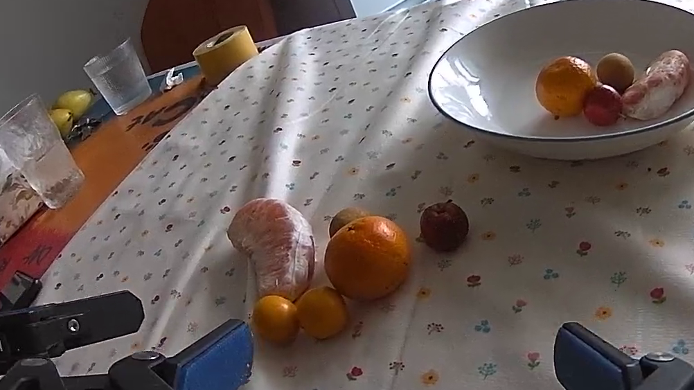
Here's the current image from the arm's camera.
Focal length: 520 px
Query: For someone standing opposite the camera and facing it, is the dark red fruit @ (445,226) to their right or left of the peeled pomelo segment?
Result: Left
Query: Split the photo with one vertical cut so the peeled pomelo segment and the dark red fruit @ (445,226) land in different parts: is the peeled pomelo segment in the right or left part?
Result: Left
